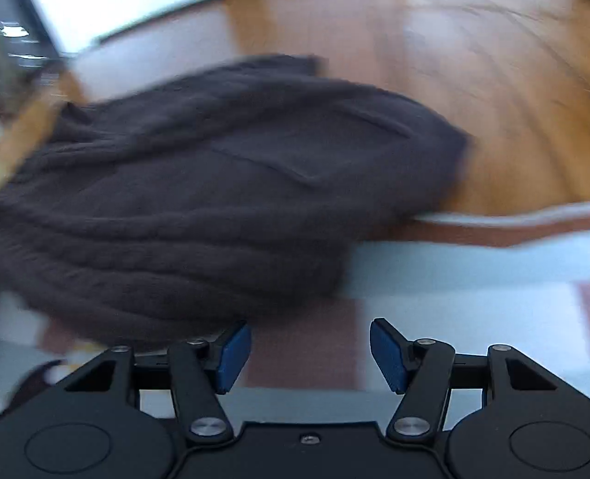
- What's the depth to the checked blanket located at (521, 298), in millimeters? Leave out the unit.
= 173
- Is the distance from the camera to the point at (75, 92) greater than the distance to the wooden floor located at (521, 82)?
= Yes
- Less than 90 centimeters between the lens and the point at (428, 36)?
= Yes
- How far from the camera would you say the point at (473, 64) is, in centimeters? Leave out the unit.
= 35.3
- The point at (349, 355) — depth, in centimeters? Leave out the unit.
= 17.5
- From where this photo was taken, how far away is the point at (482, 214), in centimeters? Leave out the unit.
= 21.4
